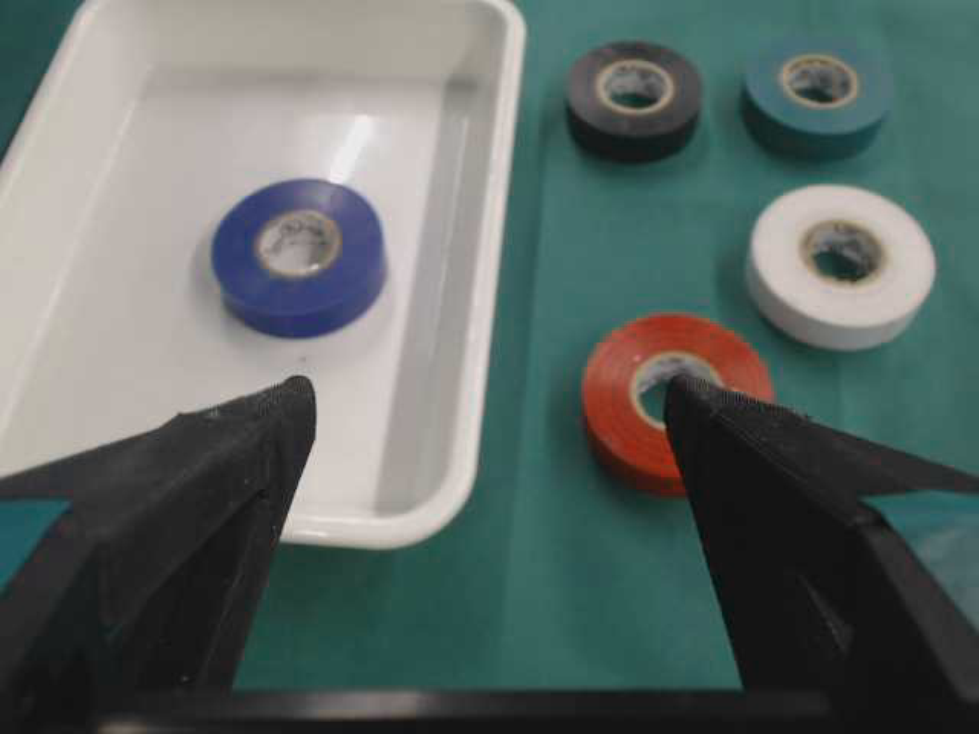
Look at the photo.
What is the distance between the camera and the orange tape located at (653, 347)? about 39.2 cm
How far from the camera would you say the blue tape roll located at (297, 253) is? about 42.8 cm
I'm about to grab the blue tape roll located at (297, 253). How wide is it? about 7.3 cm
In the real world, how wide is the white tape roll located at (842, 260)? about 7.5 cm
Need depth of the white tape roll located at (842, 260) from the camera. about 43.5 cm
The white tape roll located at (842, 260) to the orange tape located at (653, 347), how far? about 10.9 cm
